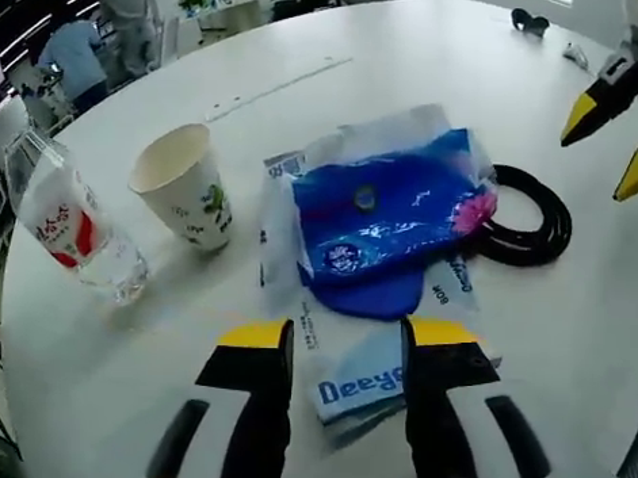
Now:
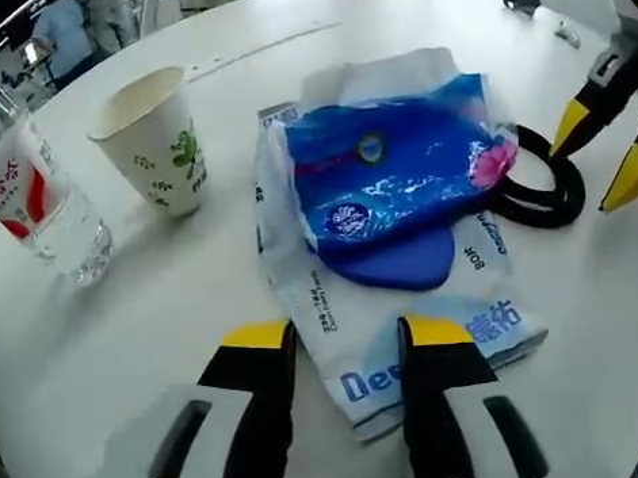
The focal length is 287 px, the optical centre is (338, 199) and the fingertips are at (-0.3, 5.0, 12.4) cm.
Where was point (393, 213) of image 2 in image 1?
[377, 254]
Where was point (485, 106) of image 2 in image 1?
[471, 159]
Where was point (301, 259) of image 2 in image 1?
[295, 291]
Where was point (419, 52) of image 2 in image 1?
[413, 109]
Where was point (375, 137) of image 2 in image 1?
[369, 188]
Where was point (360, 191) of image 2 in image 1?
[355, 233]
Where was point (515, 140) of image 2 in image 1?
[495, 190]
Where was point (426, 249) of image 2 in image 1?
[398, 287]
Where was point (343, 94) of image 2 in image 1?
[342, 150]
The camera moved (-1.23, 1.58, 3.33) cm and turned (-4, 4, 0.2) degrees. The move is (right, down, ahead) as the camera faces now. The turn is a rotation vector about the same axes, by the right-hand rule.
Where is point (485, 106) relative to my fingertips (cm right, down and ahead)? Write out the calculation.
Same point in image 1: (471, 159)
Lens distortion: too large to triangulate
Depth: about 15.5 cm
Right of the camera: about 9.1 cm
Down from the camera: about -5.8 cm
From the fingertips = (right, down, depth) - fingertips = (9.1, -5.8, 15.5) - (-0.3, 5.0, 12.4) = (9.4, -10.8, 3.1) cm
Is that point where the fingertips would close? no
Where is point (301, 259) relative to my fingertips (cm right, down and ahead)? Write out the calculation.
Same point in image 1: (295, 291)
Lens distortion: too large to triangulate
Depth: about 13.9 cm
Right of the camera = (x - centre x) * depth / focal length = (301 - 338) * 13.9 / 287 = -1.8 cm
Down from the camera = (y - centre y) * depth / focal length = (259 - 199) * 13.9 / 287 = 2.9 cm
From the fingertips = (right, down, depth) - fingertips = (-1.8, 2.9, 13.9) - (-0.3, 5.0, 12.4) = (-1.5, -2.1, 1.5) cm
Is that point where the fingertips would close? no
